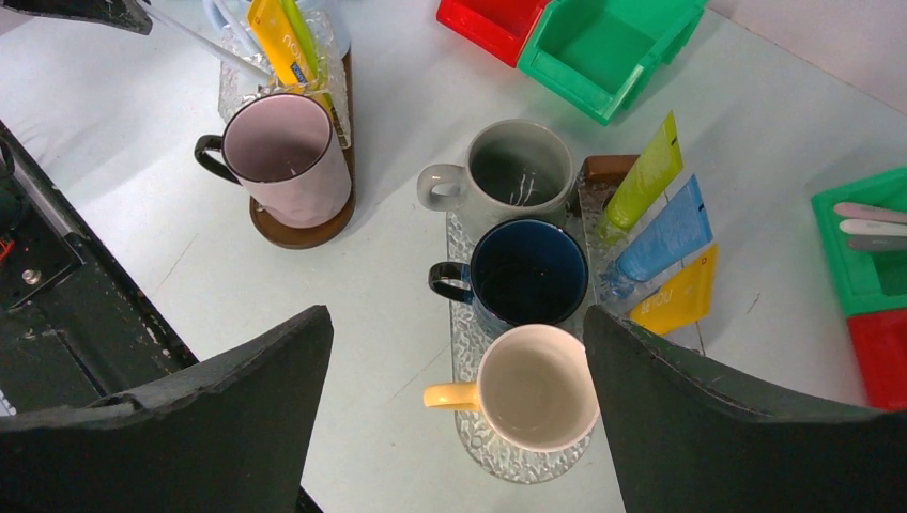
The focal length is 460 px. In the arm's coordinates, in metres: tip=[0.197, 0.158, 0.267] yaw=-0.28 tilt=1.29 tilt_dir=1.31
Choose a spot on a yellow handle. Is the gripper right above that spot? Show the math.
Yellow handle: at (451, 395)
Going straight down, the gripper lands at: (468, 384)
Offset right in the image: about -0.011 m
Offset up in the image: about -0.007 m
Image right, in the arm's axes = (cos(yaw), sin(yaw)) = (cos(-0.28), sin(-0.28)) = (0.961, -0.276)
Image up, in the arm's axes = (-sin(yaw), cos(yaw)) = (0.276, 0.961)
Move = offset right * image right + offset up * image up = -0.011 * (0.961, -0.276) + (-0.007) * (0.276, 0.961) = (-0.013, -0.004) m
Target = tip + move = (0.197, 0.158) + (-0.013, -0.004) = (0.184, 0.154) m
Distance to move = sqrt((-0.013)^2 + (-0.004)^2) = 0.014 m
Lined up (within 0.02 m)? 0.014 < 0.02, so yes
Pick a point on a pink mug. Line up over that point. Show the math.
Pink mug: at (278, 144)
Going straight down, the gripper lands at: (468, 384)
Offset right in the image: about -0.171 m
Offset up in the image: about 0.213 m
Image right, in the arm's axes = (cos(yaw), sin(yaw)) = (cos(-0.28), sin(-0.28)) = (0.961, -0.276)
Image up, in the arm's axes = (-sin(yaw), cos(yaw)) = (0.276, 0.961)
Move = offset right * image right + offset up * image up = -0.171 * (0.961, -0.276) + 0.213 * (0.276, 0.961) = (-0.106, 0.252) m
Target = tip + move = (0.197, 0.158) + (-0.106, 0.252) = (0.091, 0.410) m
Distance to move = sqrt((-0.106)^2 + 0.252^2) = 0.273 m
Already lined up (within 0.02 m)? 0.273 >= 0.02, so no
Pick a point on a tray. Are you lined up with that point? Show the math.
Tray: at (524, 467)
Going straight down, the gripper lands at: (468, 384)
Offset right in the image: about 0.042 m
Offset up in the image: about -0.052 m
Image right, in the arm's axes = (cos(yaw), sin(yaw)) = (cos(-0.28), sin(-0.28)) = (0.961, -0.276)
Image up, in the arm's axes = (-sin(yaw), cos(yaw)) = (0.276, 0.961)
Move = offset right * image right + offset up * image up = 0.042 * (0.961, -0.276) + (-0.052) * (0.276, 0.961) = (0.026, -0.062) m
Target = tip + move = (0.197, 0.158) + (0.026, -0.062) = (0.223, 0.096) m
Distance to move = sqrt(0.026^2 + (-0.062)^2) = 0.067 m
Lined up (within 0.02 m)? 0.067 >= 0.02, so no
